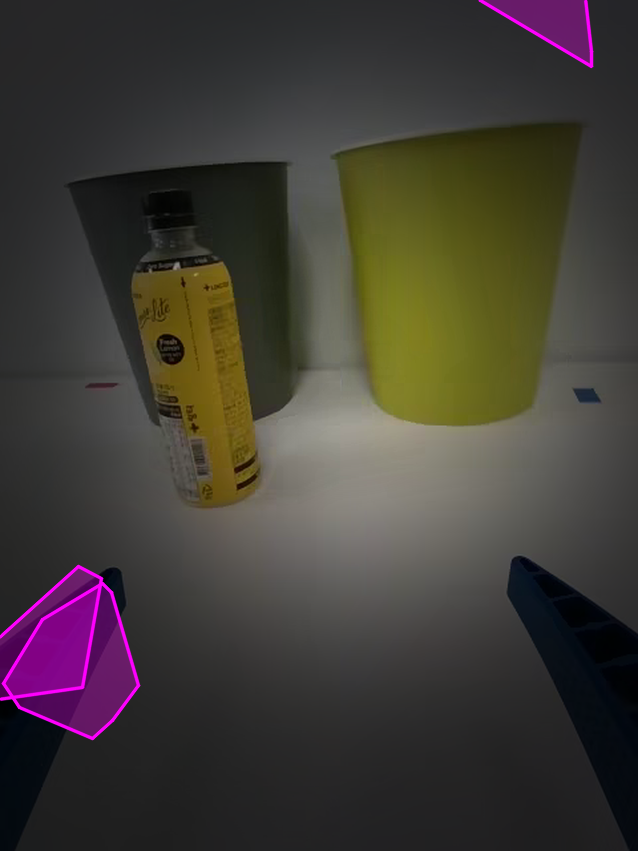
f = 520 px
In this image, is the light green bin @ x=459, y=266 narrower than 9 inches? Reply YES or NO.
YES

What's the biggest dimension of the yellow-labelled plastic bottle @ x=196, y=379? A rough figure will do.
8 inches

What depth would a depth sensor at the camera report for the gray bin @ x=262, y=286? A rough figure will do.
18 inches

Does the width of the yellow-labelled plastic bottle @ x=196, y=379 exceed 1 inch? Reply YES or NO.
YES

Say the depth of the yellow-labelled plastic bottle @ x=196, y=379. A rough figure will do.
13 inches

